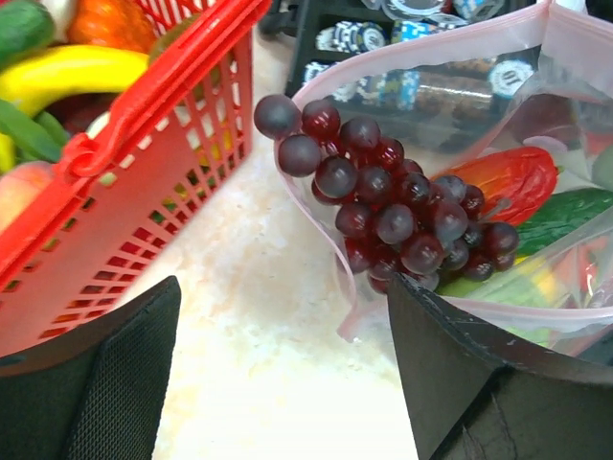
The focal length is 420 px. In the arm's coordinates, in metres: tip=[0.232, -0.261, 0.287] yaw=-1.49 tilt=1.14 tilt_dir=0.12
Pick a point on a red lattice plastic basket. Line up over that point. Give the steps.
Red lattice plastic basket: at (113, 201)
Going straight down, the gripper lands at: (308, 321)
Offset right in the picture ≈ -0.117 m
Offset up in the picture ≈ 0.065 m
Picture right, in the arm's axes = (cos(yaw), sin(yaw)) = (cos(-1.49), sin(-1.49)) = (0.081, -0.997)
Picture up, in the arm's axes = (-sin(yaw), cos(yaw)) = (0.997, 0.081)
Move = offset right × picture right + offset up × picture up = -0.117 × (0.081, -0.997) + 0.065 × (0.997, 0.081) = (0.055, 0.122) m
Target = tip + move = (0.232, -0.261) + (0.055, 0.122) = (0.287, -0.139) m
Distance to move = √(0.055² + 0.122²) = 0.134 m
Already lined up (within 0.02 m)? 0.134 ≥ 0.02, so no
